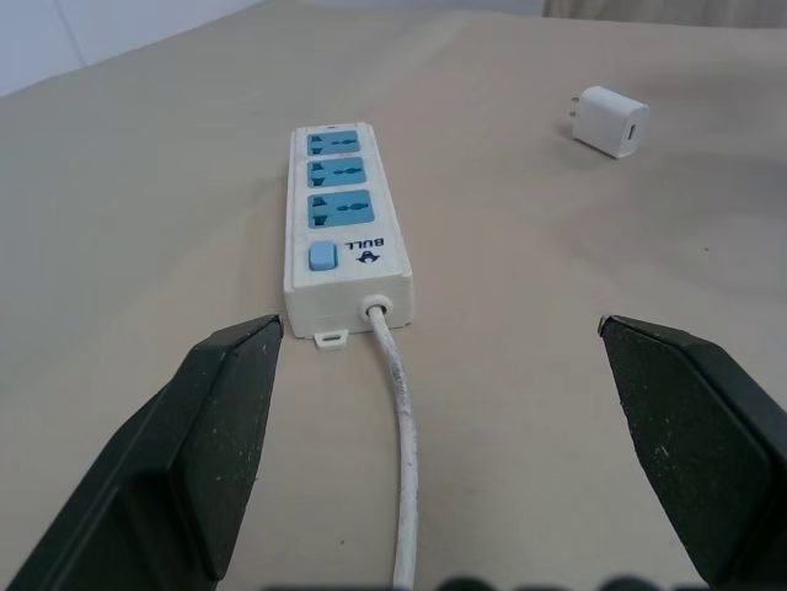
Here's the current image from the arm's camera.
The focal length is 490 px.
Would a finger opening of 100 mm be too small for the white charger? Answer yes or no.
no
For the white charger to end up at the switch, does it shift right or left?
left
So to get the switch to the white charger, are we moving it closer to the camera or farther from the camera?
farther
